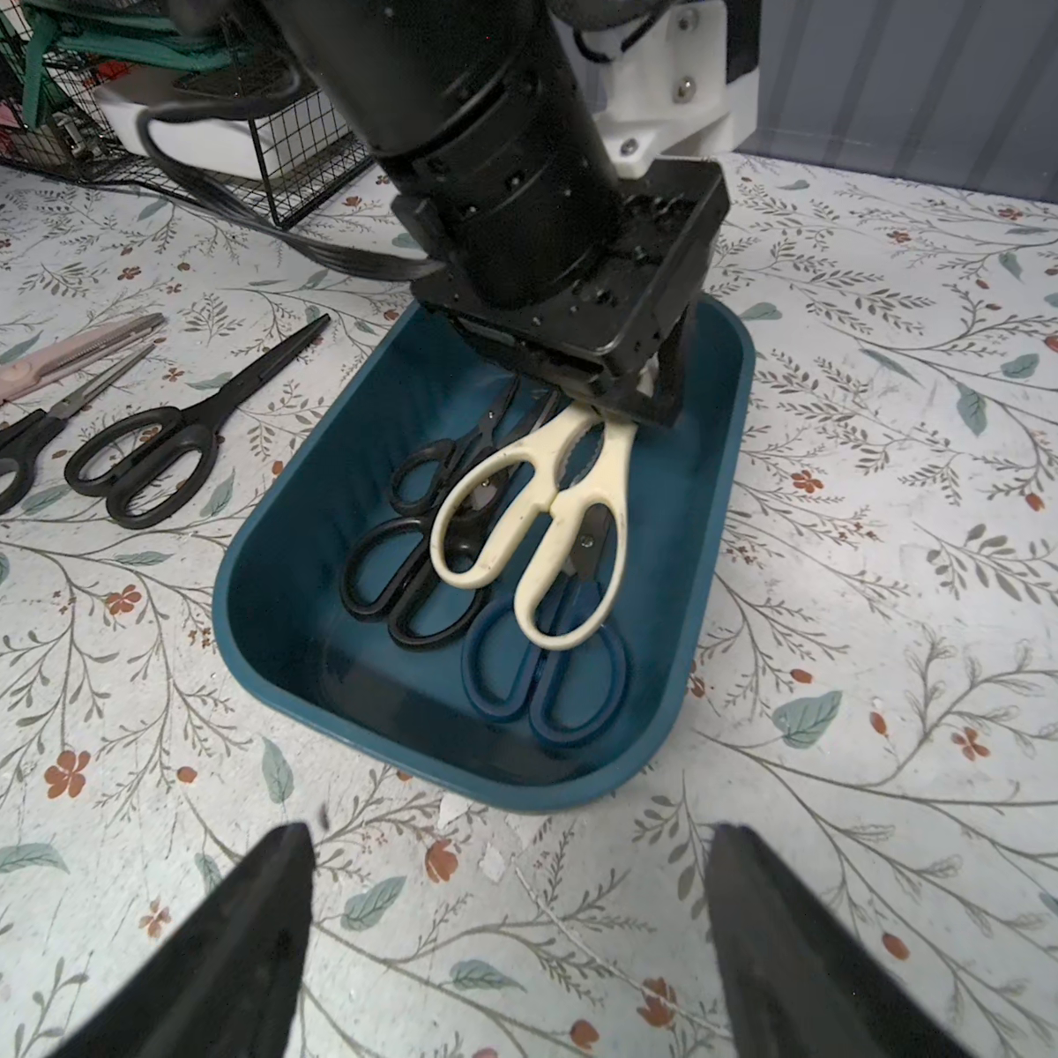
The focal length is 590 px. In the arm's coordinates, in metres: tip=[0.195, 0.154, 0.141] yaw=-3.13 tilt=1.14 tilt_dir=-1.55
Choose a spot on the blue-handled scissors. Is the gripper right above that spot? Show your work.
Blue-handled scissors: pixel (575, 597)
Going straight down, the gripper lands at: (534, 947)
Offset right in the picture ≈ 0.019 m
Offset up in the picture ≈ 0.119 m
Picture right, in the arm's axes = (cos(yaw), sin(yaw)) = (cos(-3.13), sin(-3.13)) = (-1.000, -0.012)
Picture up, in the arm's axes = (-sin(yaw), cos(yaw)) = (0.012, -1.000)
Move = offset right × picture right + offset up × picture up = 0.019 × (-1.000, -0.012) + 0.119 × (0.012, -1.000) = (-0.018, -0.119) m
New position = tip + move = (0.195, 0.154) + (-0.018, -0.119) = (0.177, 0.035) m
Length of the move = √((-0.018)² + (-0.119)²) = 0.120 m
Lined up (within 0.02 m)? 0.120 ≥ 0.02, so no
